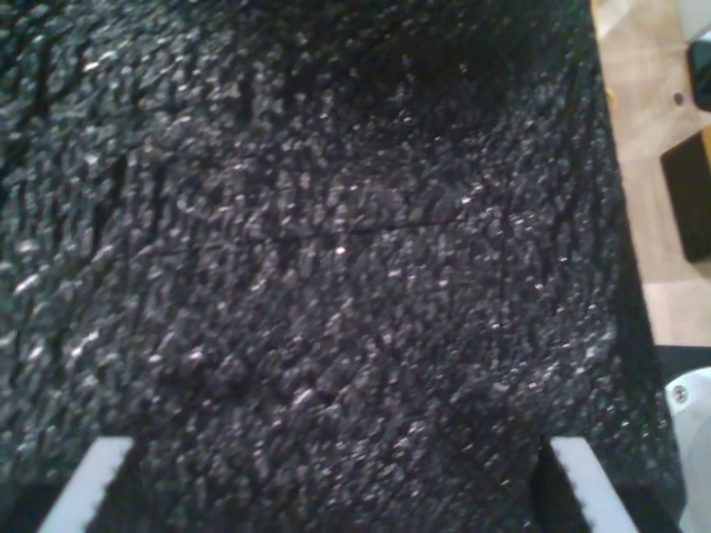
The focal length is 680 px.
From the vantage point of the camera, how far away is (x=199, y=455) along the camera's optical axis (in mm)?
209

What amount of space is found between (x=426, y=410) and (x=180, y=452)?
0.081m

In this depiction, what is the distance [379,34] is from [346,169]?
0.204ft

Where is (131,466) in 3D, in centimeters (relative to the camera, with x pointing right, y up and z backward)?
(-4.0, -3.5, -12.2)

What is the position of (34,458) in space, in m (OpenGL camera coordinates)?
(-0.094, -0.055, -0.200)

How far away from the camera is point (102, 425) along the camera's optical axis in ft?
0.673

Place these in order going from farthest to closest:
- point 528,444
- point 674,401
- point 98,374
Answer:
point 674,401 → point 528,444 → point 98,374

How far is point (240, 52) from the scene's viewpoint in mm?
251

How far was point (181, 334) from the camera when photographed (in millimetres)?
216

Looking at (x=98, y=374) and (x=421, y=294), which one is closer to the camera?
(x=98, y=374)

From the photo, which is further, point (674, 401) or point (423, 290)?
point (674, 401)

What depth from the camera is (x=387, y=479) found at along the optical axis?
222mm

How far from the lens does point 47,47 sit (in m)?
0.233

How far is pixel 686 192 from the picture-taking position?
1.237 feet

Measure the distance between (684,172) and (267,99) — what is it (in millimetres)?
249

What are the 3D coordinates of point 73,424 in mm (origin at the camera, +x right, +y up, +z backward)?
(-84, -46, -203)

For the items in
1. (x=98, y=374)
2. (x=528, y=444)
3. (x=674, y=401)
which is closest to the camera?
(x=98, y=374)

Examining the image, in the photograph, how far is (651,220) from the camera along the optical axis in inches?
15.11

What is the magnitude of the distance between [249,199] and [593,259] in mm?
136

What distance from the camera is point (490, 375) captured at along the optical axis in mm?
240

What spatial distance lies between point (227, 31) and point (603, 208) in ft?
0.537

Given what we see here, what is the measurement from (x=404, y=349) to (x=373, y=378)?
15mm
